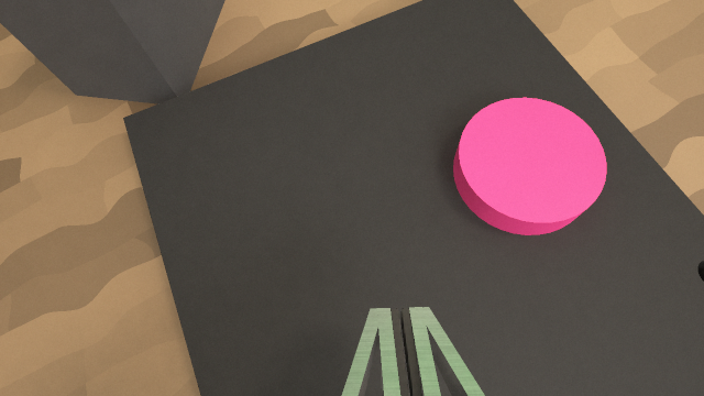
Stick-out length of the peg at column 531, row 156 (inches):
0.5 inches
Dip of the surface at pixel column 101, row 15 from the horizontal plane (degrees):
90°
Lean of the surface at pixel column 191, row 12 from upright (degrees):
0°
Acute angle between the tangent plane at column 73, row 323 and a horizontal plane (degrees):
0°
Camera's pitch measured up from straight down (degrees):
24°
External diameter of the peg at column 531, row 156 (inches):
2.1 inches
